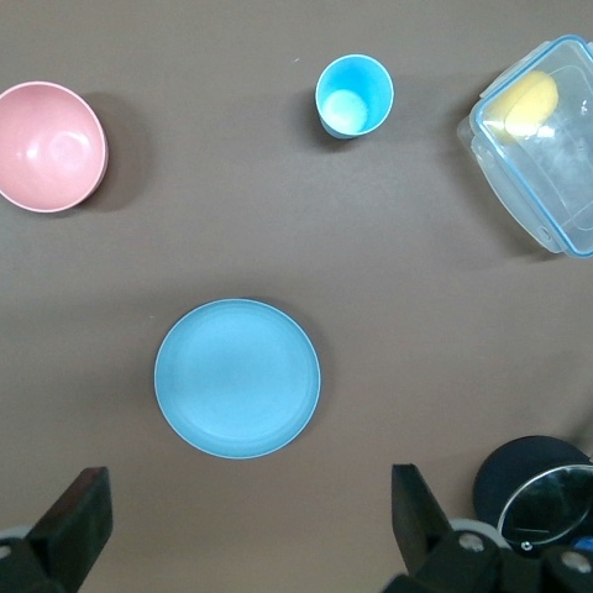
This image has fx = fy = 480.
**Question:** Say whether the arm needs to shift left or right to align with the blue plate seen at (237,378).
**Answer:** Left

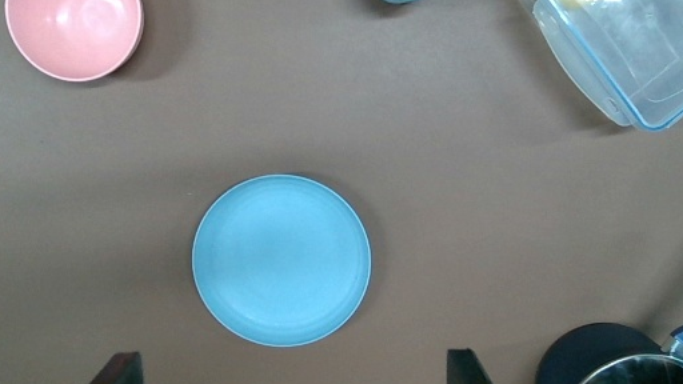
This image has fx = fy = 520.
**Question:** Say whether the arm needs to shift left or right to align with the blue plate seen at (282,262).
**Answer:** Left

